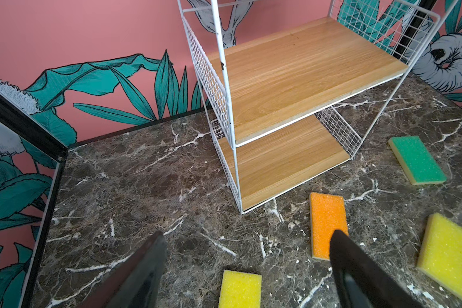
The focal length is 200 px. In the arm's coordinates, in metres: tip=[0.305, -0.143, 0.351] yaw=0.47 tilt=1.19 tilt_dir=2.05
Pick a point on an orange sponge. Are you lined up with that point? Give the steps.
Orange sponge: pixel (327, 205)
Spot straight below the gripper: (252, 293)
Error right in the picture ≈ 0.163 m
Error up in the picture ≈ 0.134 m
Picture right, in the arm's axes = (cos(yaw), sin(yaw)) = (cos(0.47), sin(0.47)) = (0.892, 0.453)
Picture up, in the arm's axes = (-sin(yaw), cos(yaw)) = (-0.453, 0.892)
Move = error right × picture right + error up × picture up = 0.163 × (0.892, 0.453) + 0.134 × (-0.453, 0.892) = (0.085, 0.193) m
Goal = tip + move = (0.305, -0.143) + (0.085, 0.193) = (0.390, 0.050) m
Length of the move = √(0.085² + 0.193²) = 0.211 m
Lined up (within 0.02 m)? 0.211 ≥ 0.02, so no
